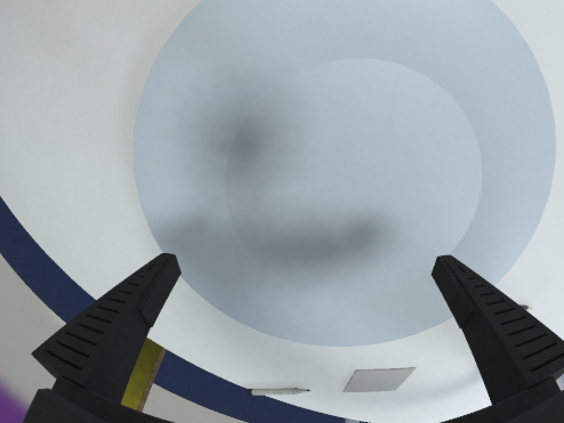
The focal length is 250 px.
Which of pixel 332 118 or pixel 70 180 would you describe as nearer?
pixel 332 118

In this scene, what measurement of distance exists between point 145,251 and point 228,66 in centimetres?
15.6

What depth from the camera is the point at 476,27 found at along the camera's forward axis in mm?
72

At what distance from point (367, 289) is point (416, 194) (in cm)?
7.9

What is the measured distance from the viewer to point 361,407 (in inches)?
12.73

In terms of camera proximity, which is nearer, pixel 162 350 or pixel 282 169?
pixel 282 169

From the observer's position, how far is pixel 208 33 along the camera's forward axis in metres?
0.095

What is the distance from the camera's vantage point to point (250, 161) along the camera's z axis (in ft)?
0.440

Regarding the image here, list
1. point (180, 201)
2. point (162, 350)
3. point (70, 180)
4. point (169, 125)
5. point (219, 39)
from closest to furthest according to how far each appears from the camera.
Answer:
point (219, 39)
point (169, 125)
point (180, 201)
point (70, 180)
point (162, 350)

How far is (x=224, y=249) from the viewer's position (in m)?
0.163

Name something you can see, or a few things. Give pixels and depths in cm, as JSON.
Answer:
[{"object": "pen", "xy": [275, 391], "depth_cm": 28.9}, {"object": "plate", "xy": [343, 144], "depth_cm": 12.2}, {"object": "tile", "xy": [378, 380], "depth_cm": 25.4}]

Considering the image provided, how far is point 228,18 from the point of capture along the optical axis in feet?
0.298

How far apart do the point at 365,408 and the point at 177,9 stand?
0.537m

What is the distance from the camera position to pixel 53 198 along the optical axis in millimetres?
181

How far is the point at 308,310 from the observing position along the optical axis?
0.181 meters

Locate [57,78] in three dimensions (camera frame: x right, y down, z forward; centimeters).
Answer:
(-17.4, -10.0, 12.2)

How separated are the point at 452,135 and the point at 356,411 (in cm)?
45.4

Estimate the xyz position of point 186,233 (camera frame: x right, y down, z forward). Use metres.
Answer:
(-0.061, 0.014, 0.156)
